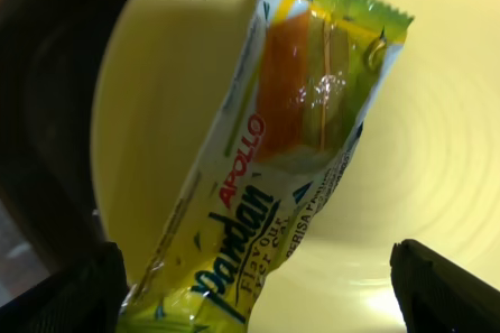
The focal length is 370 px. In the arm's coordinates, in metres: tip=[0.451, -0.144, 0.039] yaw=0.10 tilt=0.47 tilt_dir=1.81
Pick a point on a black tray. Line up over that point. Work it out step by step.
Black tray: at (34, 64)
Where the gripper would land: (257, 233)
Error right in the picture ≈ -0.089 m
Error up in the picture ≈ 0.059 m
Picture right, in the arm's axes = (cos(yaw), sin(yaw)) = (cos(0.10), sin(0.10)) = (0.995, 0.100)
Picture up, in the arm's axes = (-sin(yaw), cos(yaw)) = (-0.100, 0.995)
Move = error right × picture right + error up × picture up = -0.089 × (0.995, 0.100) + 0.059 × (-0.100, 0.995) = (-0.094, 0.050) m
Goal = tip + move = (0.451, -0.144) + (-0.094, 0.050) = (0.357, -0.094) m
Length of the move = √((-0.094)² + 0.050²) = 0.106 m
Already lined up (within 0.02 m)? 0.106 ≥ 0.02, so no
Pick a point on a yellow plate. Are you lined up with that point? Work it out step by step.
Yellow plate: at (478, 175)
Where the gripper would land: (257, 233)
Error right in the picture ≈ 0.078 m
Error up in the picture ≈ 0.019 m
Picture right, in the arm's axes = (cos(yaw), sin(yaw)) = (cos(0.10), sin(0.10)) = (0.995, 0.100)
Picture up, in the arm's axes = (-sin(yaw), cos(yaw)) = (-0.100, 0.995)
Move = error right × picture right + error up × picture up = 0.078 × (0.995, 0.100) + 0.019 × (-0.100, 0.995) = (0.076, 0.027) m
Goal = tip + move = (0.451, -0.144) + (0.076, 0.027) = (0.527, -0.117) m
Length of the move = √(0.076² + 0.027²) = 0.081 m
Lined up (within 0.02 m)? 0.081 ≥ 0.02, so no
